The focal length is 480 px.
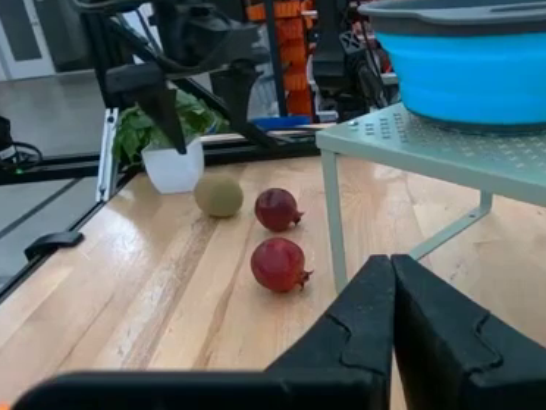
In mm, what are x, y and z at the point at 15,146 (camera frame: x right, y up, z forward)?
(-432, 100, 868)

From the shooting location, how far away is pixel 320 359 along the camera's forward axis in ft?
0.199

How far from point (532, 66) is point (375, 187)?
1.250 feet

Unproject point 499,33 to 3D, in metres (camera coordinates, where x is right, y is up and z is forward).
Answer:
(0.118, 0.089, 0.230)

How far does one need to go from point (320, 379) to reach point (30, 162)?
92.4 cm

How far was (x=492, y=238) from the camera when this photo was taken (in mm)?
453

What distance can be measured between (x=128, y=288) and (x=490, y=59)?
15.19 inches

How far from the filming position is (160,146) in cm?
65.5

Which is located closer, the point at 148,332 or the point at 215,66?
the point at 148,332

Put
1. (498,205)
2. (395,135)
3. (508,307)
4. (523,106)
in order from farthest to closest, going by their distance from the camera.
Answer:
(498,205)
(508,307)
(395,135)
(523,106)

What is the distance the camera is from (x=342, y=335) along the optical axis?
67mm

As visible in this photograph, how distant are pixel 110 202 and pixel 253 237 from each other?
0.266m

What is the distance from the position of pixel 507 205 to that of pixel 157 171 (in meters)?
0.455

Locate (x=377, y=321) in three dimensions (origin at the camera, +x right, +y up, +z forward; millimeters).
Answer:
(16, -18, 71)

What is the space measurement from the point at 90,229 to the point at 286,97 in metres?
2.329

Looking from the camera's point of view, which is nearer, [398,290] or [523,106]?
[398,290]

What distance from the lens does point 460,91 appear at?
27.1 cm

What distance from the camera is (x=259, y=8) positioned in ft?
8.634

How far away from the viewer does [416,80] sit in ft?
0.959

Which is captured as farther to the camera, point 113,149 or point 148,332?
point 113,149

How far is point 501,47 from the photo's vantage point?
0.236 metres

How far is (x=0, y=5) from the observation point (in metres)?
4.934

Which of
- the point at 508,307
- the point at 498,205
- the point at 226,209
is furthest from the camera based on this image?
the point at 226,209
